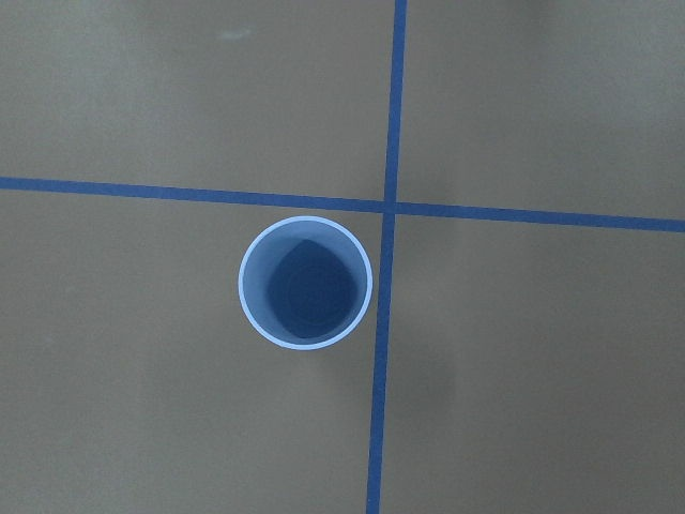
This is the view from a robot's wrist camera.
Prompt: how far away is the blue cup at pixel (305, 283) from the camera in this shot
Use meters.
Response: Around 0.396 meters.

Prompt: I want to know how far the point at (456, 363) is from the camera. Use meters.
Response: 0.389 meters from the camera.

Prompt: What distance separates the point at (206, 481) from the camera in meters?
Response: That's 0.380 meters.

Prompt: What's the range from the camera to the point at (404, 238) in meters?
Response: Approximately 0.402 meters.

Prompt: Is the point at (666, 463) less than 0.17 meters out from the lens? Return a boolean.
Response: False

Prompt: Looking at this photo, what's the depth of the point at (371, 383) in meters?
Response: It's 0.388 meters away.

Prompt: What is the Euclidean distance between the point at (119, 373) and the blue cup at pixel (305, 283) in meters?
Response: They're about 0.162 meters apart.

